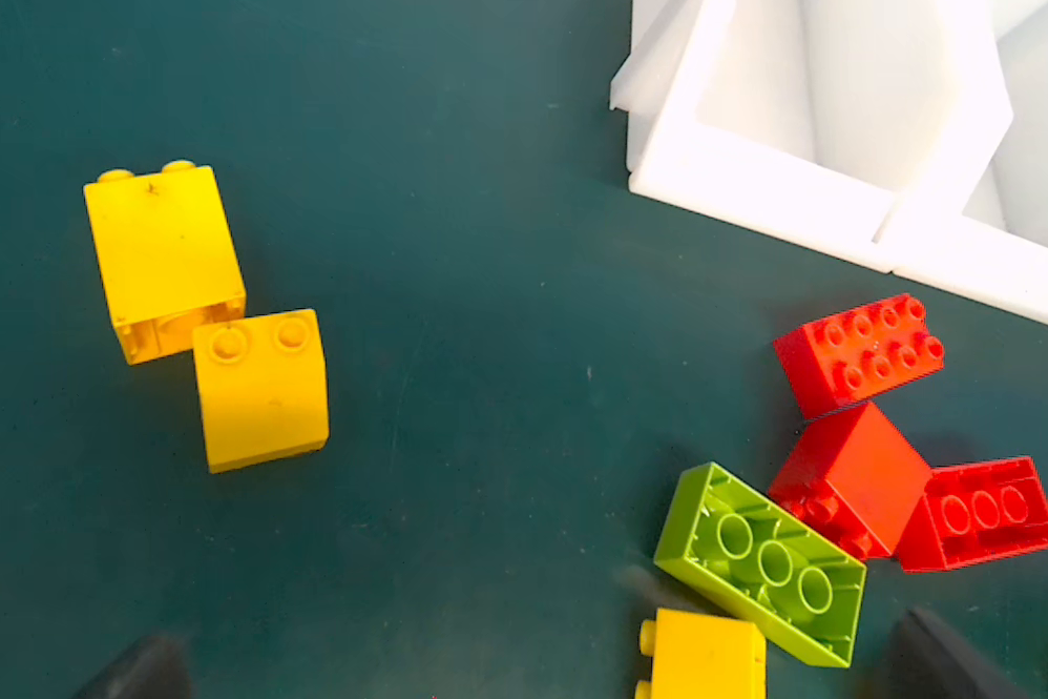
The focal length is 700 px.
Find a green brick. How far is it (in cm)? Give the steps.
Pixel: (737, 549)
Edges: (671, 505), (856, 628)
Apparent size = sqrt((856 - 671)**2 + (628 - 505)**2) = 222 px
Actual size ~ 7.0 cm
Distance from the camera = focal length * actual size / apparent size = 700 * 7.0 / 222 = 22.1 cm
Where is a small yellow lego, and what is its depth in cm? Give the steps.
Pixel: (260, 365)
Edges: (252, 317), (273, 459)
Apparent size = sqrt((273 - 252)**2 + (459 - 317)**2) = 144 px
Actual size ~ 3.7 cm
Distance from the camera = focal length * actual size / apparent size = 700 * 3.7 / 144 = 18.0 cm
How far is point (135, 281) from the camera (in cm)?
17.8
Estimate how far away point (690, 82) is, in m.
0.242
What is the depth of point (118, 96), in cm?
22.7
